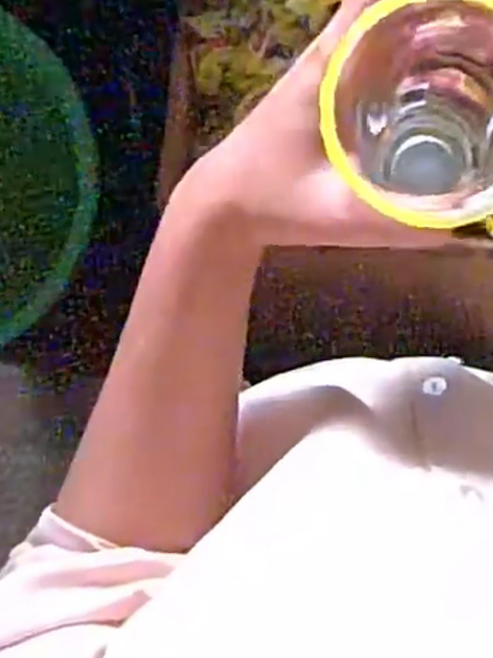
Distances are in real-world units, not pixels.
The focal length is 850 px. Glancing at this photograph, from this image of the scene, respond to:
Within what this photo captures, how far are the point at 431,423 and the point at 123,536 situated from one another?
0.431 feet

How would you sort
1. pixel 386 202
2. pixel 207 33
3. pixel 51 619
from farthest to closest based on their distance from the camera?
pixel 207 33
pixel 51 619
pixel 386 202

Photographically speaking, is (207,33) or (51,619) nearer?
(51,619)

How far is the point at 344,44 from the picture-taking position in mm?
264

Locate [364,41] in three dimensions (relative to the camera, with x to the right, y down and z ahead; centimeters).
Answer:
(3.7, -9.0, 26.5)

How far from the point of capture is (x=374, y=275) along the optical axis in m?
0.459

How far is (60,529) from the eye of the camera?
1.195 feet

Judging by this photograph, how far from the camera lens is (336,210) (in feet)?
0.905

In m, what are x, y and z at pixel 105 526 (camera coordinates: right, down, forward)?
(-0.057, 0.080, 0.349)

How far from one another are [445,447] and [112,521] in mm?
135

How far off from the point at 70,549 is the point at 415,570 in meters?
0.151

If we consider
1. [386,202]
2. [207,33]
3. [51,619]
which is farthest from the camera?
[207,33]

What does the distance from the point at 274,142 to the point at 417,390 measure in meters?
0.135

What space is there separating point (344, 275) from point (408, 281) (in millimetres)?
36

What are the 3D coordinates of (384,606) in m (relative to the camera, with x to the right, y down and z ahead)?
(0.044, 0.088, 0.273)

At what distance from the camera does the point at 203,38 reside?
1.528 feet

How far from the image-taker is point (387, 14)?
10.25 inches

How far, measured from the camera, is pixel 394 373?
1.243ft

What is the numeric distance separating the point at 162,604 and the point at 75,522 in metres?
0.079

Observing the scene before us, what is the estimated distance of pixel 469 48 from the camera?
11.02 inches

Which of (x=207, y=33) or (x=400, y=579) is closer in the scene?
(x=400, y=579)

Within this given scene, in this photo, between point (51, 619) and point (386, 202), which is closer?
point (386, 202)

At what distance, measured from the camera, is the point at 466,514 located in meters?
0.286
